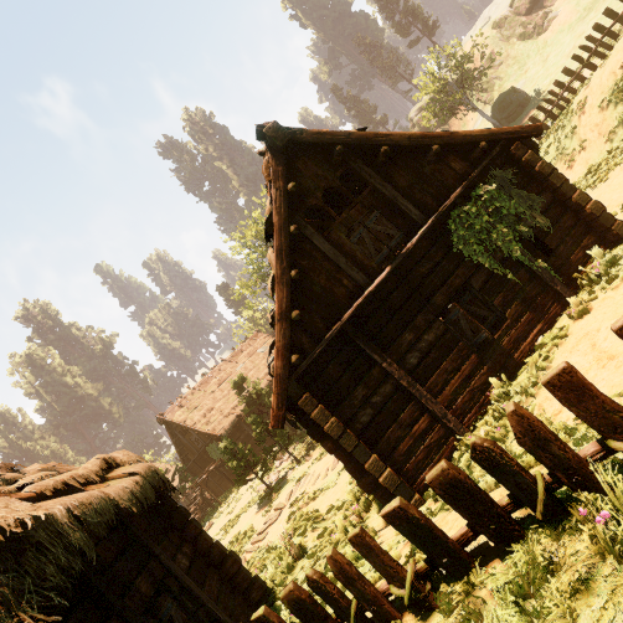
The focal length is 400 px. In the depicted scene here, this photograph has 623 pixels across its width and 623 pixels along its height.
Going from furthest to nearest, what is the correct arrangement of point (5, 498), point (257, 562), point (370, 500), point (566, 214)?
point (257, 562)
point (370, 500)
point (566, 214)
point (5, 498)

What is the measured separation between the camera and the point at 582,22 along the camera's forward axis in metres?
33.3

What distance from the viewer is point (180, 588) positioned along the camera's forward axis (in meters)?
6.98

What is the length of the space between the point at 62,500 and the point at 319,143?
25.8 ft

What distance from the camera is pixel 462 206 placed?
29.3ft

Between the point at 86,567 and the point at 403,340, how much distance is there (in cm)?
639

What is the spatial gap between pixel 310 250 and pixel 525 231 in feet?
16.6

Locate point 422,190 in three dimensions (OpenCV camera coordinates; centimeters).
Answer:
(276, -300, 942)

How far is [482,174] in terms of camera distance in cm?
913

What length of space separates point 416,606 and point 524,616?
1.34m

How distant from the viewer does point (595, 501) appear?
8.93ft

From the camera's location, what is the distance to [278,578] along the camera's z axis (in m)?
8.66

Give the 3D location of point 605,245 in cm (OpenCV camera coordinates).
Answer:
(703, -160, 900)

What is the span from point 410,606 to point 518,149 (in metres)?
9.26

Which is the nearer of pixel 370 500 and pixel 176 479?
pixel 370 500

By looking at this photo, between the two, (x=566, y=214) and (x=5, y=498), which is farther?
(x=566, y=214)

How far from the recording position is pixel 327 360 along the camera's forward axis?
8.63 metres

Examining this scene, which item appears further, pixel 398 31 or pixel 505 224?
pixel 398 31

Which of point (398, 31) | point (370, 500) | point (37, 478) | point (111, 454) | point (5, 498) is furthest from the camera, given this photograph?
point (398, 31)

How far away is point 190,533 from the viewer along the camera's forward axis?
351 inches

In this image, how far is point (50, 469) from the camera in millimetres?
8096

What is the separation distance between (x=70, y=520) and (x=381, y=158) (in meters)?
8.54

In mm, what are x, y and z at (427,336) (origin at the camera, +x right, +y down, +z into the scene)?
(2598, 531, 8709)
